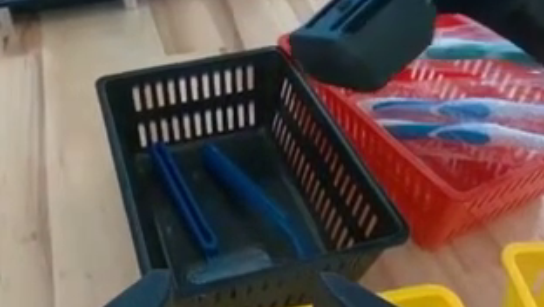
Query: What's the depth to pixel 503,60?
Result: 13.6 inches
Query: Please report the distance between the lens and pixel 84,213.
Result: 12.1 inches
Query: depth from camera for pixel 485,279
Result: 11.5 inches
Query: How far is pixel 112,115 from where the picture was taken?
Result: 11.4 inches
Query: How far away does pixel 450,217 sit from the point where this was shot?
Result: 10.7 inches
